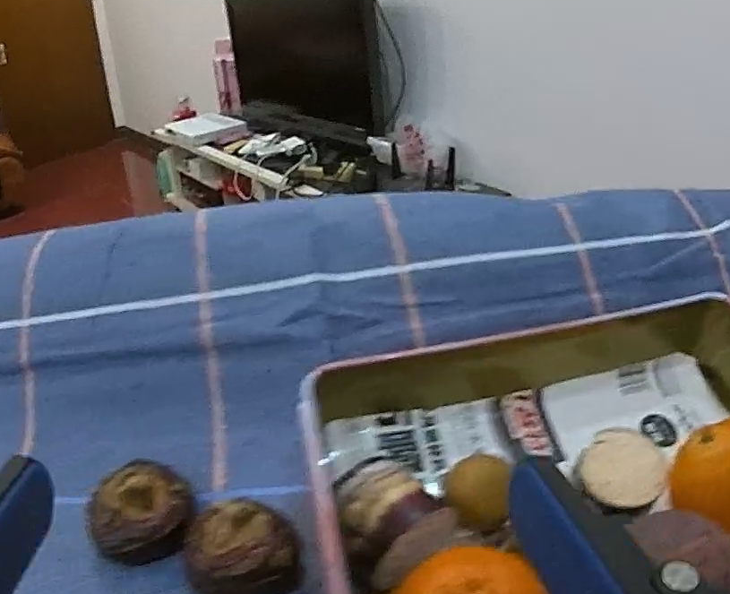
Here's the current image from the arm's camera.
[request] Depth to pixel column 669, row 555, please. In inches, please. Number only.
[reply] 4
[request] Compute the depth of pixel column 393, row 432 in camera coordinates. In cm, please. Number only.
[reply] 21
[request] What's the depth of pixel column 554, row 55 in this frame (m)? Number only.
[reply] 1.12
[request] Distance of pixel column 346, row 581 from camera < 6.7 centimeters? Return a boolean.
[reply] False
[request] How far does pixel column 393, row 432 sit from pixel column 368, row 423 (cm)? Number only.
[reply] 1
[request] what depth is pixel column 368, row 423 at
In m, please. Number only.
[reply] 0.21
